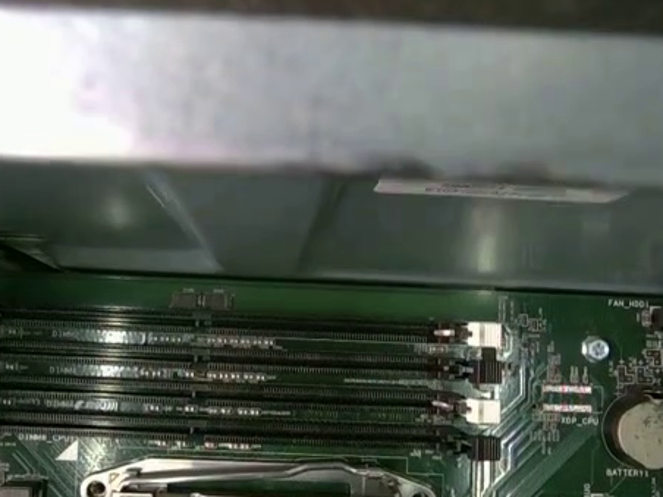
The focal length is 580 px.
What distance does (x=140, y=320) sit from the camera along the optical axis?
0.17 meters

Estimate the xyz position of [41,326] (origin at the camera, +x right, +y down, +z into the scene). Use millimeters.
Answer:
(-85, 23, 162)

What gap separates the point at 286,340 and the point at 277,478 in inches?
1.56

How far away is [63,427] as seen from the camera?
15.9cm

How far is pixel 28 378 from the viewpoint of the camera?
15.8cm

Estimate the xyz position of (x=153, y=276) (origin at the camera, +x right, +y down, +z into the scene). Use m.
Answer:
(-0.052, 0.008, 0.167)

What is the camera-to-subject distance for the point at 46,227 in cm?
12.3

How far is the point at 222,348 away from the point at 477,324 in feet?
0.24

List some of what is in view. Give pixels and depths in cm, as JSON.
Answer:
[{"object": "coin battery", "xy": [646, 431], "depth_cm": 17.1}]

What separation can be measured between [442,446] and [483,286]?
4.8 centimetres

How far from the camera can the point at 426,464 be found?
0.17m

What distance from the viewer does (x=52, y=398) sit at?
6.29 inches

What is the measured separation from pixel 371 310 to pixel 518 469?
0.06 meters

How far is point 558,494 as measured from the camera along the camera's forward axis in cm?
17.2

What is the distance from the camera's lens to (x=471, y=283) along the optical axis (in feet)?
0.57
